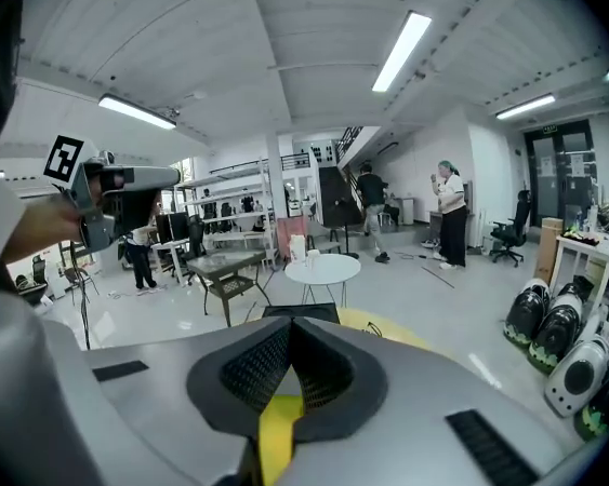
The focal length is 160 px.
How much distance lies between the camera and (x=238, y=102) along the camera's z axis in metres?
2.029

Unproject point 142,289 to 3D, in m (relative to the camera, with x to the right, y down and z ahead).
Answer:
(-2.954, 0.893, 2.164)

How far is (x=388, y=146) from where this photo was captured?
406.8cm

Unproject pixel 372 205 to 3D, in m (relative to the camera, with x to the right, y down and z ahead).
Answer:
(1.200, -0.648, 2.757)

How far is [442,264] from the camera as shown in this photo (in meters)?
2.179

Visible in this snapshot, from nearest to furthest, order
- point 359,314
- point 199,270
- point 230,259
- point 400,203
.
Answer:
point 359,314
point 199,270
point 230,259
point 400,203

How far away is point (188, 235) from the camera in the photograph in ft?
8.494

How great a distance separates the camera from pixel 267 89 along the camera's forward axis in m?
1.855

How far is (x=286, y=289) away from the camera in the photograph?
2.149m

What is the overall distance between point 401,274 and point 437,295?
640 mm

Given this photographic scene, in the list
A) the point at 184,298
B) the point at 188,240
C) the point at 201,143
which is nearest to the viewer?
the point at 184,298

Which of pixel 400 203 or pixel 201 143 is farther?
pixel 400 203

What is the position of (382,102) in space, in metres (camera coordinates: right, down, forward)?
(1.494, -2.597, 2.344)

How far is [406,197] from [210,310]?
5.284 m

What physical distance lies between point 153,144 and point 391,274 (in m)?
5.266

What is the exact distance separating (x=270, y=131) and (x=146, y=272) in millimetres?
3672

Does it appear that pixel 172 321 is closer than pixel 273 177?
Yes

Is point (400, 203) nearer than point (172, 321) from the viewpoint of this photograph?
No

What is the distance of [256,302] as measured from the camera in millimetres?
1915

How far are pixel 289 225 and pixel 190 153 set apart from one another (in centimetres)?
312.6

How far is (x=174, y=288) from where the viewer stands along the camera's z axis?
7.608 ft

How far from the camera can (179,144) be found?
284.4 cm

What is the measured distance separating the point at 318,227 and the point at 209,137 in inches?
127.38
